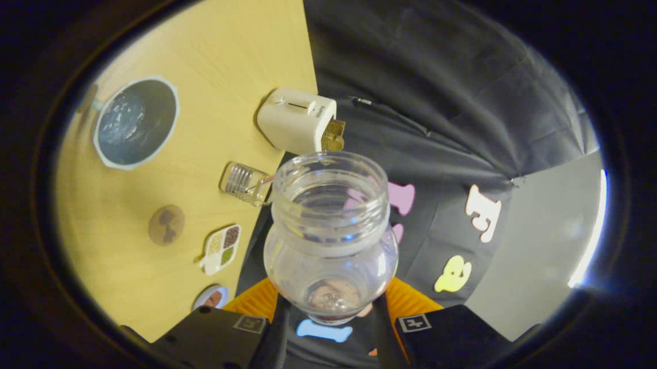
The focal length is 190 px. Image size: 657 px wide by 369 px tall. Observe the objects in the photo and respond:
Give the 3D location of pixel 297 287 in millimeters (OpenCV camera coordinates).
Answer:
(-16, 57, 77)

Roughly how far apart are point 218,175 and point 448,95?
88.1 centimetres

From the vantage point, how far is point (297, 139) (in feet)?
1.397

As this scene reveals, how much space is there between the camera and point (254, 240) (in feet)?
2.394

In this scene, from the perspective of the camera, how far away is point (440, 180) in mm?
801

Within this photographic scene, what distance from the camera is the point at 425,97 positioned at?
26.60 inches

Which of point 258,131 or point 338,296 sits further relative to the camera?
point 258,131

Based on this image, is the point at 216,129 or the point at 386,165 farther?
the point at 386,165

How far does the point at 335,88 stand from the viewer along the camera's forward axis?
0.840 metres

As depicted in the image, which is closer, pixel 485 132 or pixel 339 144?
pixel 339 144

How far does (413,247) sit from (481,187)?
1.818 feet

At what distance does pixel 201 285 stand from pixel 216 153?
0.387 m

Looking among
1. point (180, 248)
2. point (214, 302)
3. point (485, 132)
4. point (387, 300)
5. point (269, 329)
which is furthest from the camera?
point (485, 132)

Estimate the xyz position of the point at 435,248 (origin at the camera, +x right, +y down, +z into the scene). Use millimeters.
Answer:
(489, 326, 711)

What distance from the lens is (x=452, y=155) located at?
2.723 ft

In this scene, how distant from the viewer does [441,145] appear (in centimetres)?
84.6

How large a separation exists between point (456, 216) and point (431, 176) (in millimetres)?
256

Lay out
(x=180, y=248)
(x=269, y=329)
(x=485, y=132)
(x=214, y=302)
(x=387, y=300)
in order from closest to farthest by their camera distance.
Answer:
(x=269, y=329) < (x=387, y=300) < (x=180, y=248) < (x=214, y=302) < (x=485, y=132)

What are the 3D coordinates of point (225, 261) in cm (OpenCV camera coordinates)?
(-30.6, 24.8, 44.3)

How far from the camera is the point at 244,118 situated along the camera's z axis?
1.175 ft

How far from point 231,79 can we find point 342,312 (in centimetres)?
39.3

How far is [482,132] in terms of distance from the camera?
0.665m

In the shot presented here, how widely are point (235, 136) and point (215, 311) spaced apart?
0.382m
